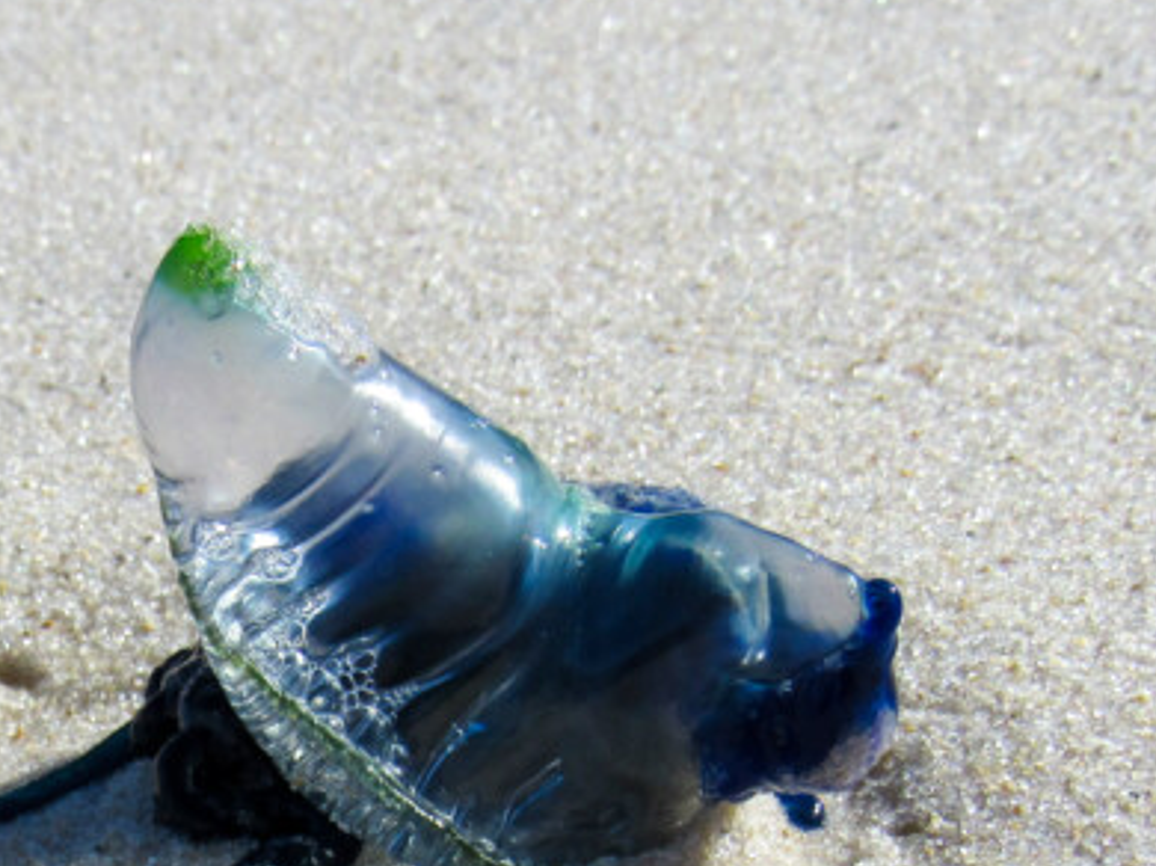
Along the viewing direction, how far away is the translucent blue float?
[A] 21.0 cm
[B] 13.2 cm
A
